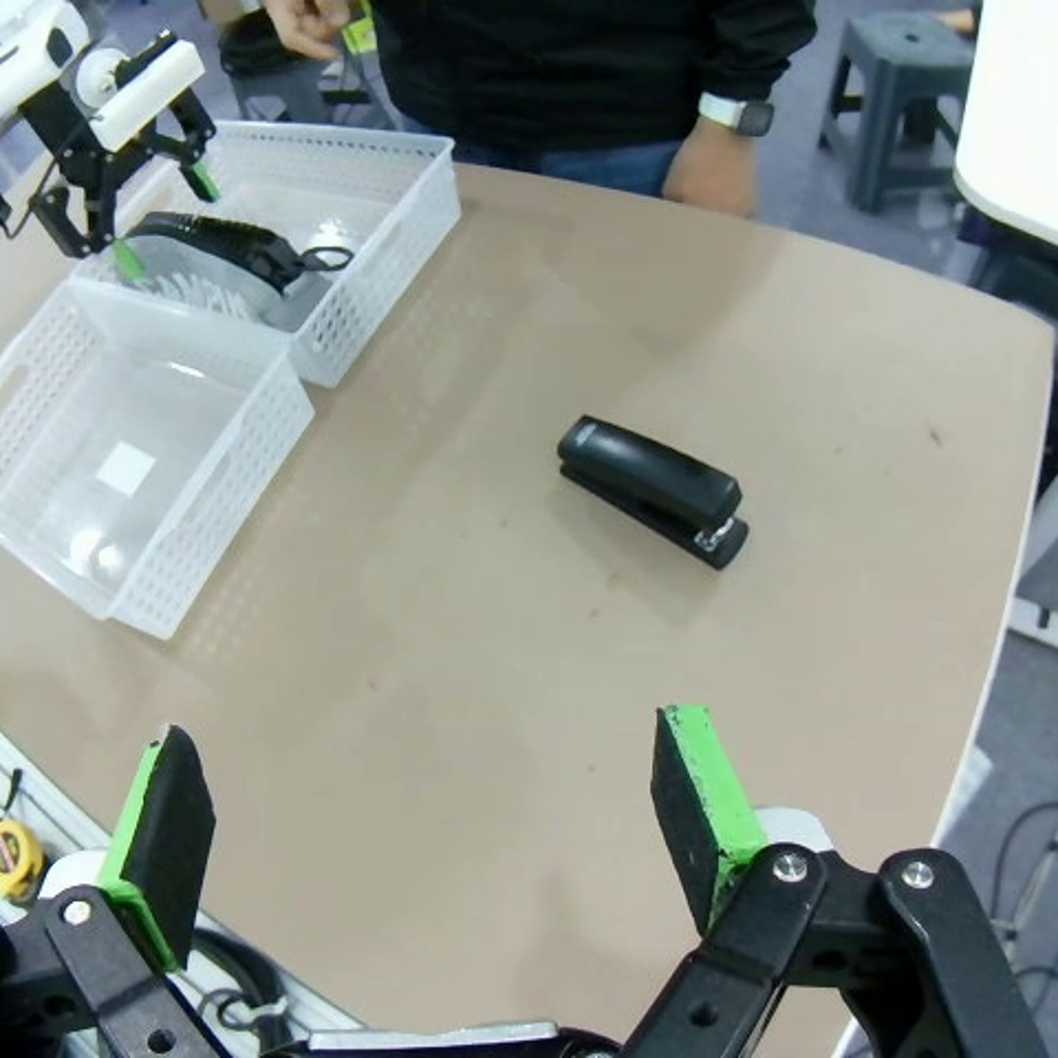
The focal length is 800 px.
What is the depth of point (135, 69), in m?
0.375
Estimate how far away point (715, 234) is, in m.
0.558
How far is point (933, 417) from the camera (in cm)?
46.1
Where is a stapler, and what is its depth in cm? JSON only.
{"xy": [655, 492], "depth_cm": 42.7}
